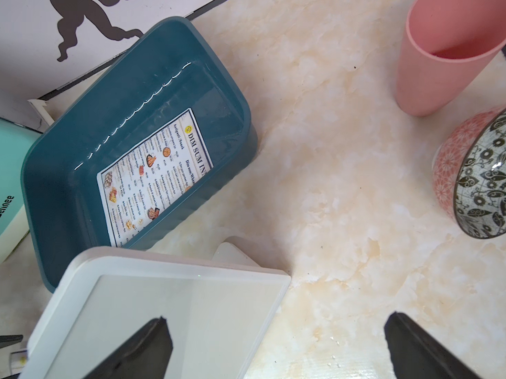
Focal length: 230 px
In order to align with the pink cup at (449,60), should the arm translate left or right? I'm going with right.
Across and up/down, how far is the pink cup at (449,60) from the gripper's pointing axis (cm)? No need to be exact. The gripper should go 14 centimetres right and 10 centimetres up.
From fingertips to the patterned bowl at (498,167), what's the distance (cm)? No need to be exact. My estimate: 29 centimetres.
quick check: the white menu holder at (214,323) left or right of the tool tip I'd say left.
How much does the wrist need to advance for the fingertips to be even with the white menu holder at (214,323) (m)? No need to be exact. 0.07 metres from the fingertips.
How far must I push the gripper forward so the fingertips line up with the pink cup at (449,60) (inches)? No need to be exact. Around 6 inches to go.
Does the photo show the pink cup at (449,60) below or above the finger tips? In the photo, the pink cup at (449,60) is above the finger tips.
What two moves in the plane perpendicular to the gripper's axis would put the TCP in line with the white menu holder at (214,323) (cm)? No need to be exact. You'd move 6 centimetres left and 9 centimetres down.
